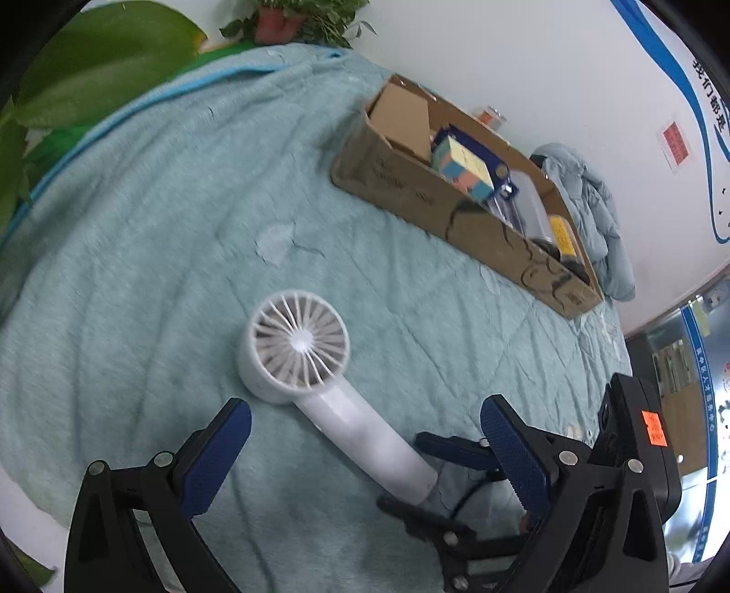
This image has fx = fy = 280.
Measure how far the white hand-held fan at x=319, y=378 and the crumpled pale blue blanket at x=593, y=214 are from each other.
About 0.872 metres apart.

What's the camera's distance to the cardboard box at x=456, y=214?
0.309 metres or so.

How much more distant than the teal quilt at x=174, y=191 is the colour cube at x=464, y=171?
Estimated 0.057 metres.

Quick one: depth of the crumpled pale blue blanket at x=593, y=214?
0.574 metres or so.

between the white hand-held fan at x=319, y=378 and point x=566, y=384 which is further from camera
Point x=566, y=384 lies farther out.

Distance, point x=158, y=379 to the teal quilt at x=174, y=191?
Roughly 0.177 metres.

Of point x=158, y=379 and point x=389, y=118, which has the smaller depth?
The closer one is point x=158, y=379.

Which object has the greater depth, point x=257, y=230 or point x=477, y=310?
It would be point x=477, y=310.

